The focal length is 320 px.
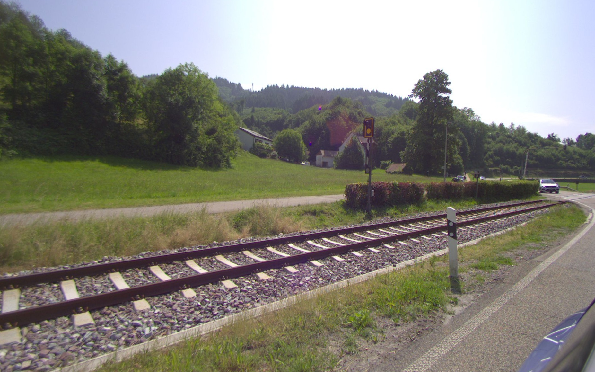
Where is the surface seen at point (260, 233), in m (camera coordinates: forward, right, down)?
(10.08, -1.17, 1.42)

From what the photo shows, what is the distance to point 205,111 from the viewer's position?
49682 millimetres

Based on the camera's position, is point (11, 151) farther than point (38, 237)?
Yes

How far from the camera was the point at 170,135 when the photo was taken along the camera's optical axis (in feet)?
157

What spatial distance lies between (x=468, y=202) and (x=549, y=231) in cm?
1164

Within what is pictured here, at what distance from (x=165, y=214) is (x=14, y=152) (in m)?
34.4

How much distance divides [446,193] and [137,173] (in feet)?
105

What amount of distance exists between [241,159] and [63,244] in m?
66.7

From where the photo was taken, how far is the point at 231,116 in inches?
2161

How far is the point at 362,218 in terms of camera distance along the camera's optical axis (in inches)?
542

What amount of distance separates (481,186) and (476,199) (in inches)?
60.7

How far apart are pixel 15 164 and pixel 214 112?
30.0 meters

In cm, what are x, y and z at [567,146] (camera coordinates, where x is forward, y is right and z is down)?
(4245, 3602, -501)

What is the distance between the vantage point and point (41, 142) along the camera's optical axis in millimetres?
35954

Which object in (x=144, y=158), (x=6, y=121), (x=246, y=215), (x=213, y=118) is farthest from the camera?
(x=213, y=118)

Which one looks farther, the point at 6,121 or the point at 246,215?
the point at 6,121

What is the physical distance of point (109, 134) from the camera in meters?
43.3

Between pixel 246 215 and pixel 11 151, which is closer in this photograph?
pixel 246 215

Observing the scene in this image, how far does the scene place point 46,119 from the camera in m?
39.3

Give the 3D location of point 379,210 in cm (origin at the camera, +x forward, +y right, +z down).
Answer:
(1503, 388, 110)

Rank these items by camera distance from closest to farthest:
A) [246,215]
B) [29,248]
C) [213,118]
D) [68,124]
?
[29,248]
[246,215]
[68,124]
[213,118]

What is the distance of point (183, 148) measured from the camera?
47.5m

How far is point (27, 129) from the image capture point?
36.3m
